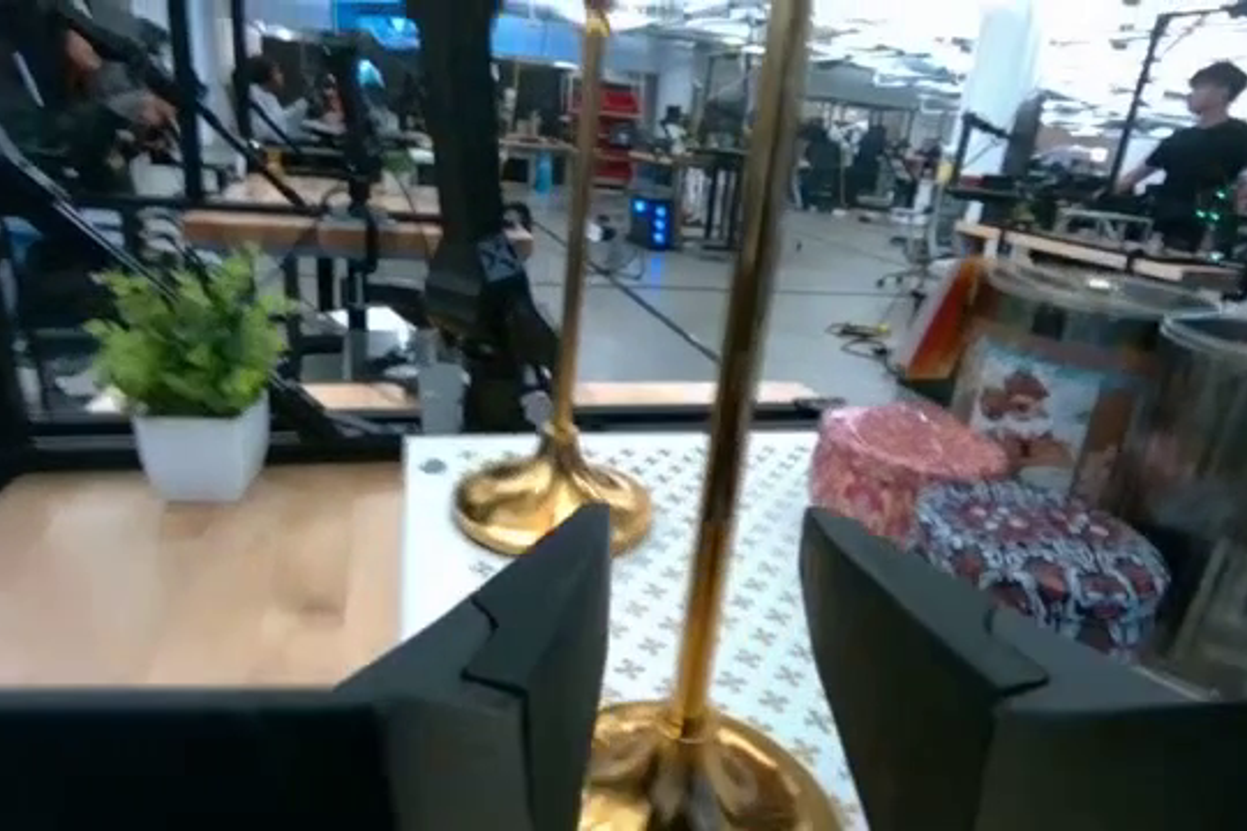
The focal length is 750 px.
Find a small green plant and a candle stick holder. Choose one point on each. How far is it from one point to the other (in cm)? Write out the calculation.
Small green plant: at (192, 342), depth ≈ 48.4 cm
Candle stick holder: at (689, 772), depth ≈ 13.3 cm
Gap in the image plane ≈ 32.0 cm
Depth gap = 48.4 − 13.3 = 35.1 cm
Total distance = √(gap in the image plane² + depth gap²) = √(32.0² + 35.1²) = 47.5 cm
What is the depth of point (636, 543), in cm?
23.6
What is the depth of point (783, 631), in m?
0.201
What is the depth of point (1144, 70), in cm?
357.8
